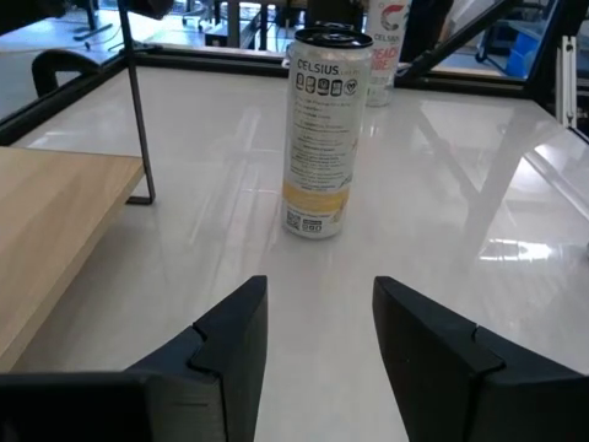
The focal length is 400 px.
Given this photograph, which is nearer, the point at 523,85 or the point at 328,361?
the point at 328,361

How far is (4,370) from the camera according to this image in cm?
18.4

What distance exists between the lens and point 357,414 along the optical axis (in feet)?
0.729

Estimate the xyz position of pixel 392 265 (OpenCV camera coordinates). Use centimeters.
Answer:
(7.9, 3.7, 32.7)

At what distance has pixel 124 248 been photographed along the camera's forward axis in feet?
1.039

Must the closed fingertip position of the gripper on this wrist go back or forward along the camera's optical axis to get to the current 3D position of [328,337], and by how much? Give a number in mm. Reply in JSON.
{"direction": "forward", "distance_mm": 154}

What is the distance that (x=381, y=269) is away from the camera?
1.056ft

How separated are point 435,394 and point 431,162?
1.470 ft

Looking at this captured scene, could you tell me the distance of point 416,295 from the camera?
0.303 ft

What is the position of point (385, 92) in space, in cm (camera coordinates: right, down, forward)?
(14.2, -19.9, 62.3)

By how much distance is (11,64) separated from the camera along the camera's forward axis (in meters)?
3.159

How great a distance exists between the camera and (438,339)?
0.071 metres

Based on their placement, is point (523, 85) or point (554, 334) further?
point (523, 85)

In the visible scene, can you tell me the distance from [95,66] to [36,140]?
22.2cm

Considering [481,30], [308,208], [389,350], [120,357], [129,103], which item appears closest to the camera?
[389,350]

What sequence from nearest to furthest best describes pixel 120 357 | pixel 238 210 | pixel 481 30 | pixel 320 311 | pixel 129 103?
pixel 120 357, pixel 320 311, pixel 238 210, pixel 129 103, pixel 481 30

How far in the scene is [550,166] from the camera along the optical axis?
50.5 cm

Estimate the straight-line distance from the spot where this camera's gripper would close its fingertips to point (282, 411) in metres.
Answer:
0.140

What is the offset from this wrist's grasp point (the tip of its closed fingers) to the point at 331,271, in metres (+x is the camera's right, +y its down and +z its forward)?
(0.022, 0.020, 0.206)

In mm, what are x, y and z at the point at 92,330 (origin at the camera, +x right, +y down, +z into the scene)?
(-130, 71, 250)

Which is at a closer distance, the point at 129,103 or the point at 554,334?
the point at 554,334

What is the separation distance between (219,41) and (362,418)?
8.933 ft

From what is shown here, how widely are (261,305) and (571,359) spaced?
27.0cm

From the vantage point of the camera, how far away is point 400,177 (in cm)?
45.1

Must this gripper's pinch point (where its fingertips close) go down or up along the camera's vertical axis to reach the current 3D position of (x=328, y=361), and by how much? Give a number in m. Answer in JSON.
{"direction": "down", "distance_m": 0.068}

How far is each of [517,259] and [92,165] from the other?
0.369 meters

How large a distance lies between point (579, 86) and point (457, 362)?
88.6cm
